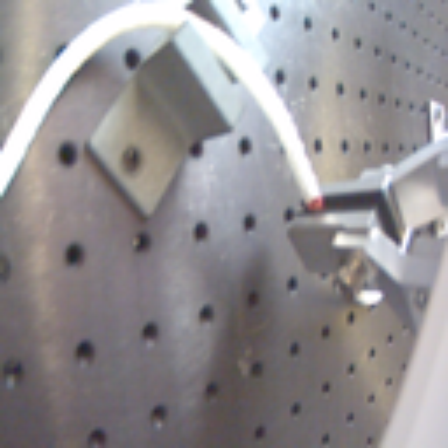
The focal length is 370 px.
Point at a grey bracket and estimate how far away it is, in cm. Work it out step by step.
Position in the image: (180, 96)
Edge pixels: (130, 85), (191, 142)
Span in pixels = sqrt((191 - 130)^2 + (142 - 85)^2) = 83 px
Physical span: about 2.7 cm
Distance = focal length * physical span / span in pixels = 370 * 2.7 / 83 = 12.0 cm
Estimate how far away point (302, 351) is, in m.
0.177
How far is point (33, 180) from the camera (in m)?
0.102
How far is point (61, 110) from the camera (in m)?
0.107
